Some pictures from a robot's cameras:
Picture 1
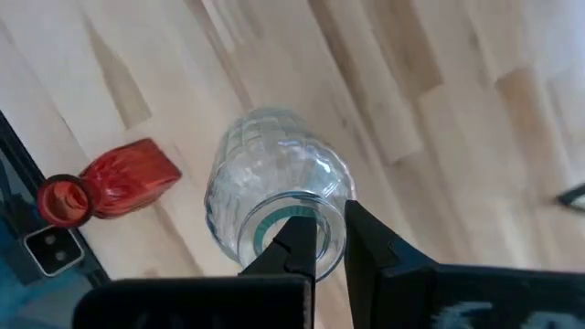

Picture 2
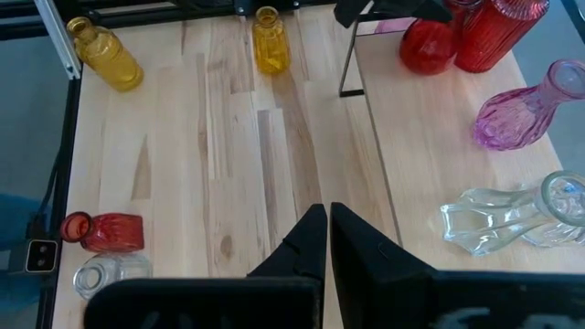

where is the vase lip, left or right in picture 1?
Left.
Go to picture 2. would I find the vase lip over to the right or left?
Right.
